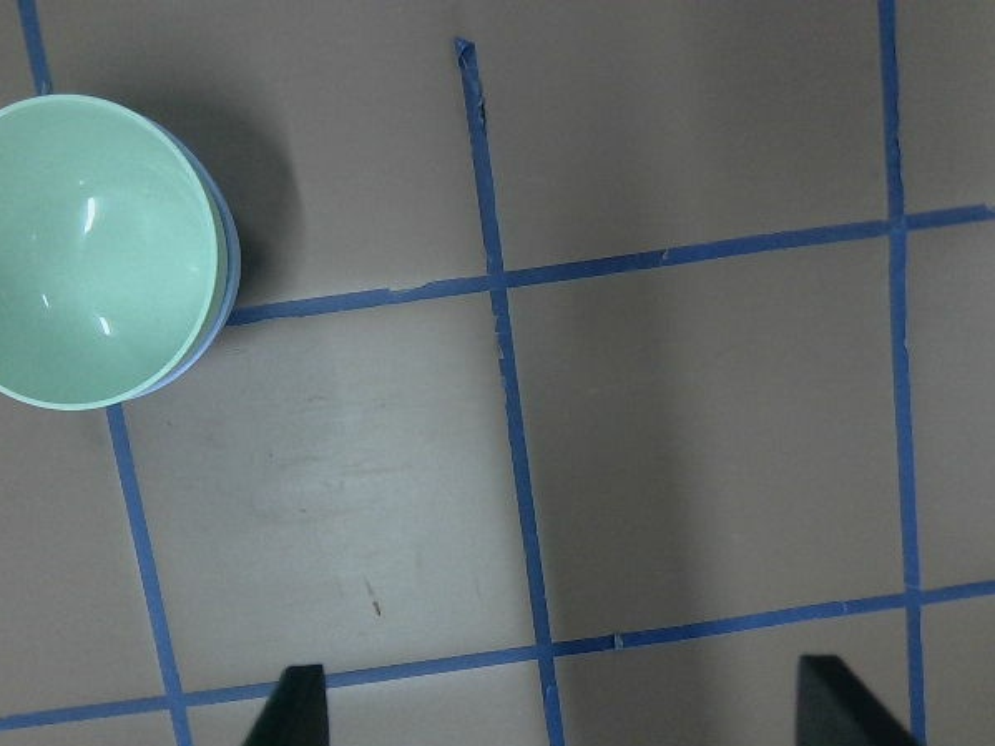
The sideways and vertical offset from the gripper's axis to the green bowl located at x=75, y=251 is 0.25 m to the left and 0.11 m up.
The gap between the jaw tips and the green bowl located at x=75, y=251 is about 0.40 m.
